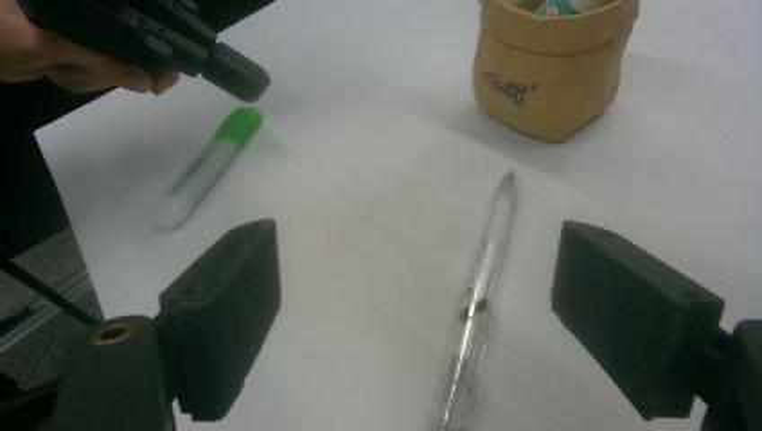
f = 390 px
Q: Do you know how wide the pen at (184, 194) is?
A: My estimate is 0.022 m.
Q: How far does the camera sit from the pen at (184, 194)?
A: About 0.265 m from the camera.
